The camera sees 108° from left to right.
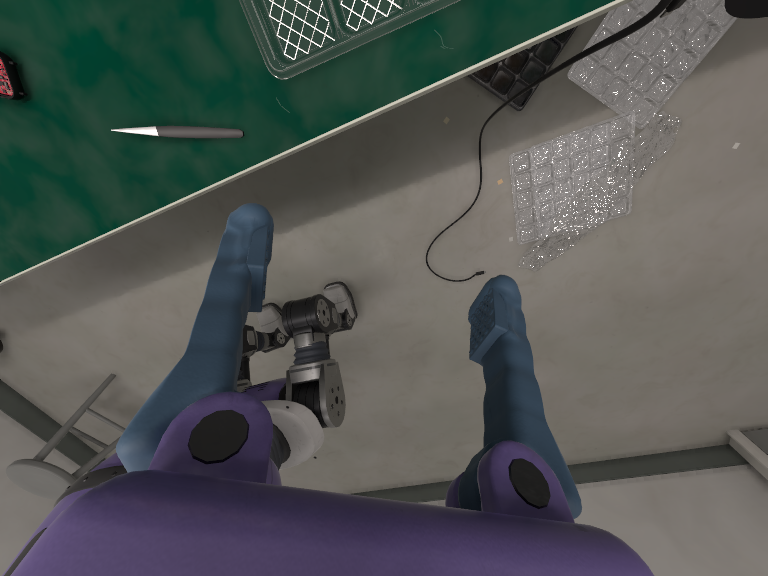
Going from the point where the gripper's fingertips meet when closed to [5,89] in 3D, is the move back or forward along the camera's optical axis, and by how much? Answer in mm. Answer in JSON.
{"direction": "forward", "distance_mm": 116}

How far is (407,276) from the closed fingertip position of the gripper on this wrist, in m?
1.02

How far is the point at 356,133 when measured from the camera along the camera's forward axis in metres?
0.92

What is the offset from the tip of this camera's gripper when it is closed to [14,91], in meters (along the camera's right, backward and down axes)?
(-0.329, -0.114, -0.165)

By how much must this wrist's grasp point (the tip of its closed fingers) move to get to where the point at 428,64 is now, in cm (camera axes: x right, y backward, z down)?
(3.8, -9.3, -17.3)

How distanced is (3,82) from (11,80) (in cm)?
1.1

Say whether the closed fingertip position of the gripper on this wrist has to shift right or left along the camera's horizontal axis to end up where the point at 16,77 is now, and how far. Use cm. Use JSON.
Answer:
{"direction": "left", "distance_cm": 32.6}

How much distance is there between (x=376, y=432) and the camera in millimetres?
1633

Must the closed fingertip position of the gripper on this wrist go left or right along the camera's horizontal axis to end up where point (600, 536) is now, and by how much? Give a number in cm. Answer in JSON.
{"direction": "right", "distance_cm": 3.7}

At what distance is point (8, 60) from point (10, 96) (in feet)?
0.10

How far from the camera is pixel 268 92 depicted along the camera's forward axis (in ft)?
0.80

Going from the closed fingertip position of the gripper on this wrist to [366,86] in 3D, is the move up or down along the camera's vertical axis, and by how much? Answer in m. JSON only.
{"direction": "up", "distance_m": 0.162}

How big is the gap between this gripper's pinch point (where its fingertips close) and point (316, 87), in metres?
0.20

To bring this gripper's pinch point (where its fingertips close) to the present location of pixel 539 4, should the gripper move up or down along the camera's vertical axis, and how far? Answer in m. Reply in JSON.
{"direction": "up", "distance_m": 0.201}

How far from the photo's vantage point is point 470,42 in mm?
220

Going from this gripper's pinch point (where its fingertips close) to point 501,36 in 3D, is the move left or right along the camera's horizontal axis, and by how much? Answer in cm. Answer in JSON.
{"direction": "right", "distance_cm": 9.3}

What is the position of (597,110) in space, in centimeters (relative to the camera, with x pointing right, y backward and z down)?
(64.8, -84.5, -53.8)

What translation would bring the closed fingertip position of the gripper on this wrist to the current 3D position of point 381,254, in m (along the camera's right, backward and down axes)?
(-0.009, -0.974, -0.123)

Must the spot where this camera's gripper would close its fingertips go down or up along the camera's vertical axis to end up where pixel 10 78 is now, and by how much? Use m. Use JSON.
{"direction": "up", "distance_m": 0.173}
